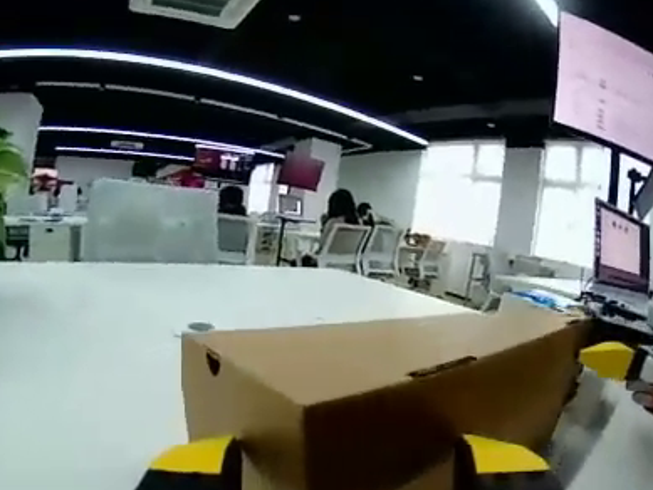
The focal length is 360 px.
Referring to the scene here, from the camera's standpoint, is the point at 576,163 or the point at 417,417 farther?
the point at 576,163

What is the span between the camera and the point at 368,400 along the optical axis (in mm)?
90

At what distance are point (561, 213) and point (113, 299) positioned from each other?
4895 millimetres

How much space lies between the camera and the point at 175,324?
47.2 centimetres

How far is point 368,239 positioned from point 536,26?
8.117ft

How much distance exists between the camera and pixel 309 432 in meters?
0.08

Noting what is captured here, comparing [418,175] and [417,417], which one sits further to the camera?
[418,175]

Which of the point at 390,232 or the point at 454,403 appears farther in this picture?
the point at 390,232

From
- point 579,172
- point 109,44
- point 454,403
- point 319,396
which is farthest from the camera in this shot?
point 579,172

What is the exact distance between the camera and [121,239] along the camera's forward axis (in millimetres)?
963

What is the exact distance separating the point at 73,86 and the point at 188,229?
181.60 inches

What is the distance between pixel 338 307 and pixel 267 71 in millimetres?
3700

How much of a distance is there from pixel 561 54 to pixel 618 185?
425mm

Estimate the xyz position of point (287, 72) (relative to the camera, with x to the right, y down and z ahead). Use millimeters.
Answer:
(-449, -1980, 3702)

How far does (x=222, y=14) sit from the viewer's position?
2260 millimetres

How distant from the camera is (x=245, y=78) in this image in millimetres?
3706

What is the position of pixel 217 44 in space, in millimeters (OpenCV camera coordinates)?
(-1075, -2006, 2977)

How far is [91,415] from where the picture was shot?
0.22 m

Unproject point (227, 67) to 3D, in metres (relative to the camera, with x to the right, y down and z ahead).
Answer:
(-1.115, -2.021, 3.535)

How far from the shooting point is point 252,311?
0.60 meters

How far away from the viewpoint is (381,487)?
0.10m

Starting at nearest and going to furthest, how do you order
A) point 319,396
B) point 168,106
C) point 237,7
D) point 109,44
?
point 319,396
point 237,7
point 109,44
point 168,106

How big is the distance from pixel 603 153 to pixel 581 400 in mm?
4769
